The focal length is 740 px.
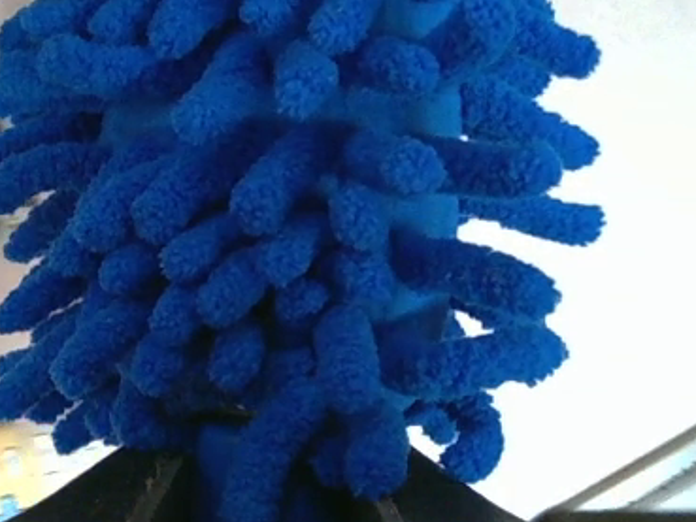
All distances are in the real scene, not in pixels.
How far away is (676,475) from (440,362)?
321 millimetres

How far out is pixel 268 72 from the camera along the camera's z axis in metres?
0.10

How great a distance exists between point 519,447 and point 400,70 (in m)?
0.29

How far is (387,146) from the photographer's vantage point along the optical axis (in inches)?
3.58

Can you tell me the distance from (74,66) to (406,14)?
0.04 metres

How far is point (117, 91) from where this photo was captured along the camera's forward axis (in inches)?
3.81

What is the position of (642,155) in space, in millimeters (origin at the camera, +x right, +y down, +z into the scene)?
(139, -50, 371)

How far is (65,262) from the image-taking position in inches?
3.93

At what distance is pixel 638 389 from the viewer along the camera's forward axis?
0.36m

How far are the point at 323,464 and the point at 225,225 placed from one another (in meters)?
0.03

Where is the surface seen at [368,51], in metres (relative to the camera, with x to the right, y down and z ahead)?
(0.002, -0.025, 0.091)

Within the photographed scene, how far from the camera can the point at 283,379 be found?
0.305 ft

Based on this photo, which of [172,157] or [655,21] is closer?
[172,157]

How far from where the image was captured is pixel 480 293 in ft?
0.30

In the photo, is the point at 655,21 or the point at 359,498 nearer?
the point at 359,498

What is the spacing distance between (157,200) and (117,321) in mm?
17

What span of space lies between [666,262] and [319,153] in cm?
31.7

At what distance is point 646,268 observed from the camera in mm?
367

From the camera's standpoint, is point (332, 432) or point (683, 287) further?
point (683, 287)

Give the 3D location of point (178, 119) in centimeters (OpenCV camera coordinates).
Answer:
(-2.1, -1.8, 9.1)

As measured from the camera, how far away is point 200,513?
0.10 meters
